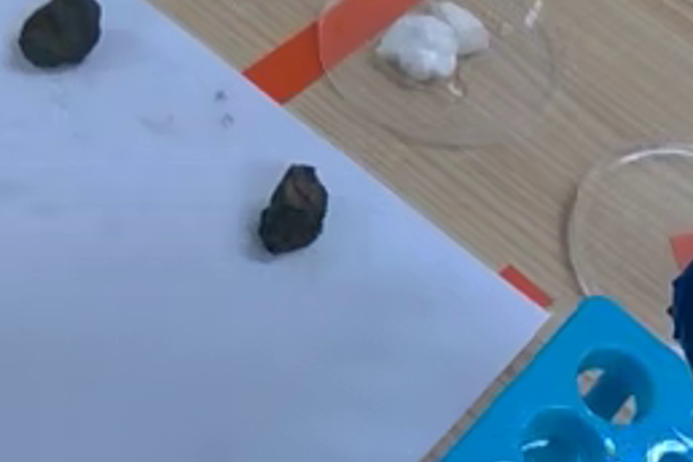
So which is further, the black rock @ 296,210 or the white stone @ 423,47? Ranking the black rock @ 296,210 and the white stone @ 423,47 by depth, the farther comes out as the white stone.
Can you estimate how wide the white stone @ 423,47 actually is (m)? Edge to edge, the white stone @ 423,47 spans 0.027 m.
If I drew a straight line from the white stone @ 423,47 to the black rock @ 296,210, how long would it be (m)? distance from the white stone @ 423,47 to the black rock @ 296,210 is roughly 0.090 m
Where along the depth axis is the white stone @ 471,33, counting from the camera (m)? Looking through the camera, the white stone @ 471,33 is about 0.392 m away.
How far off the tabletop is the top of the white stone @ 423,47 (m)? The top of the white stone @ 423,47 is 0.016 m above the tabletop.
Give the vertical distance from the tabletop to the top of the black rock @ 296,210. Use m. The top of the black rock @ 296,210 is 0.022 m above the tabletop.
